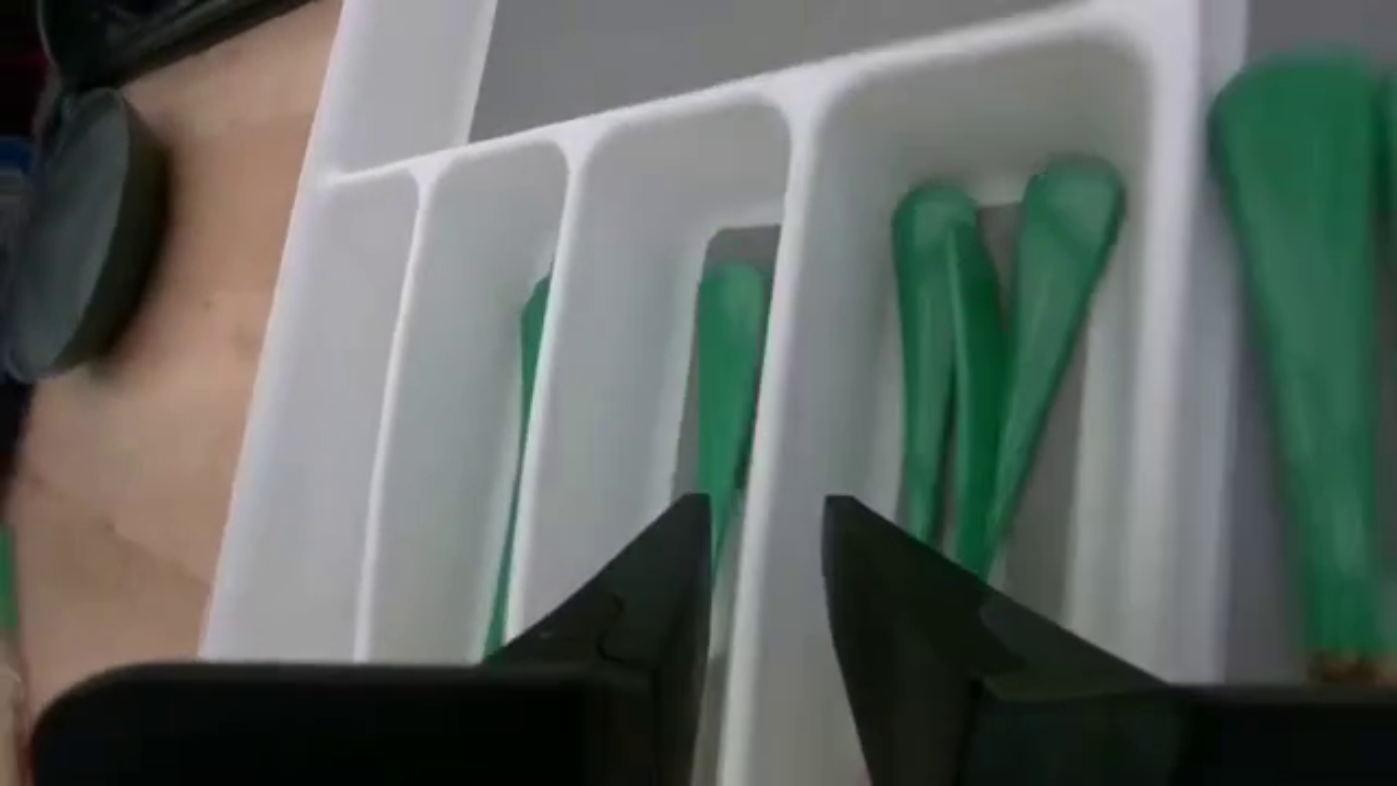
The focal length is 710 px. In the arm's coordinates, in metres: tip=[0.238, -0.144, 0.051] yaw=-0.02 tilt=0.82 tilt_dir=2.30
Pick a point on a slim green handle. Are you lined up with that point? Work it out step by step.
Slim green handle: pixel (734, 291)
Spot straight below the gripper: (890, 524)
Error right in the picture ≈ -0.035 m
Error up in the picture ≈ 0.058 m
Picture right, in the arm's axes = (cos(yaw), sin(yaw)) = (cos(-0.02), sin(-0.02)) = (1.000, -0.020)
Picture up, in the arm's axes = (-sin(yaw), cos(yaw)) = (0.020, 1.000)
Move = error right × picture right + error up × picture up = -0.035 × (1.000, -0.020) + 0.058 × (0.020, 1.000) = (-0.034, 0.059) m
Goal = tip + move = (0.238, -0.144) + (-0.034, 0.059) = (0.204, -0.085) m
Length of the move = √((-0.034)² + 0.059²) = 0.068 m
Lined up (within 0.02 m)? 0.068 ≥ 0.02, so no
